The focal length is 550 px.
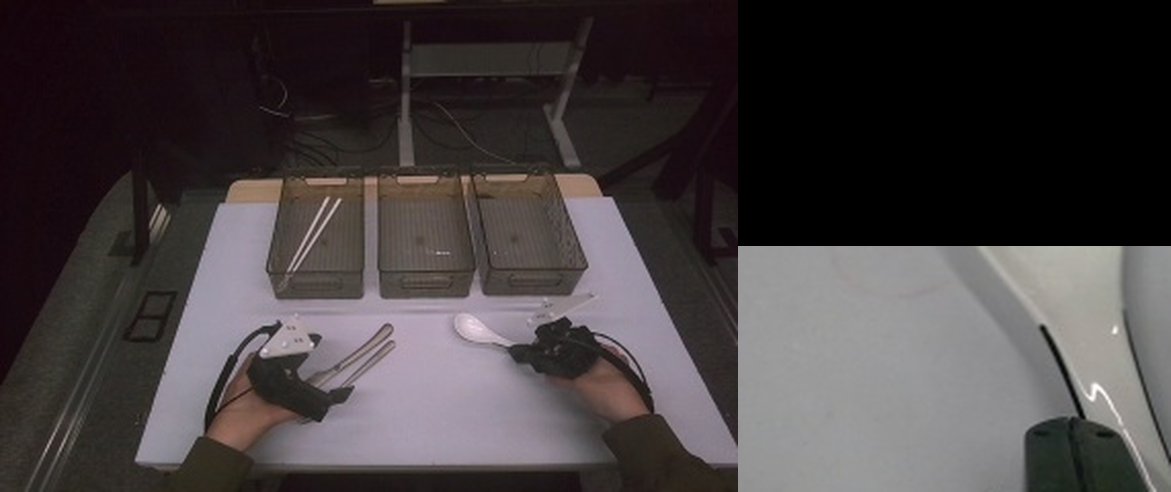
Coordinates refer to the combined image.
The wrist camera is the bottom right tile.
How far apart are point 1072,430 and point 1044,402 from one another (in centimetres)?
2.2

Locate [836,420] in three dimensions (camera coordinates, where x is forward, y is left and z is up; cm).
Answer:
(12.5, 2.6, -1.2)

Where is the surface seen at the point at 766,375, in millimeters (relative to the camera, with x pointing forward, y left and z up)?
(133, 43, -2)

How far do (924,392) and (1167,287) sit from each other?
0.205ft

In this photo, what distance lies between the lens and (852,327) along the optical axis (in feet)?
0.443

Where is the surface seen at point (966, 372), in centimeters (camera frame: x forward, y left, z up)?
(12.6, -0.3, -0.1)

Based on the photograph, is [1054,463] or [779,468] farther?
[779,468]

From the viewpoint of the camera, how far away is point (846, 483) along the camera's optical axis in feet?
0.389

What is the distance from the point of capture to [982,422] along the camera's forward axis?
0.120 metres

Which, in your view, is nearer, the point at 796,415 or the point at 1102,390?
the point at 1102,390

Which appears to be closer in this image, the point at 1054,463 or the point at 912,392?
the point at 1054,463

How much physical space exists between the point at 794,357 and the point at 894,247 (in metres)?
0.037

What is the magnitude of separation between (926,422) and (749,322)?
52mm

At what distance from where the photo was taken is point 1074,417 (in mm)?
93

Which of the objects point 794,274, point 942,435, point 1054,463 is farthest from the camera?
point 794,274

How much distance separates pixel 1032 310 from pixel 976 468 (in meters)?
0.039

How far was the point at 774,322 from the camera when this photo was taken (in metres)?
0.139

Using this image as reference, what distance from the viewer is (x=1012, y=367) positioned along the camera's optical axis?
0.125 metres

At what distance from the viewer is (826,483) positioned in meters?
0.119

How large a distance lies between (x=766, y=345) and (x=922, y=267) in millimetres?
42

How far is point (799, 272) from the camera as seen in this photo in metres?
0.144

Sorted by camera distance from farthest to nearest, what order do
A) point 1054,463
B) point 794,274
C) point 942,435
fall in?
point 794,274
point 942,435
point 1054,463

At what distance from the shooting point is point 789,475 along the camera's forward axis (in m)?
0.121
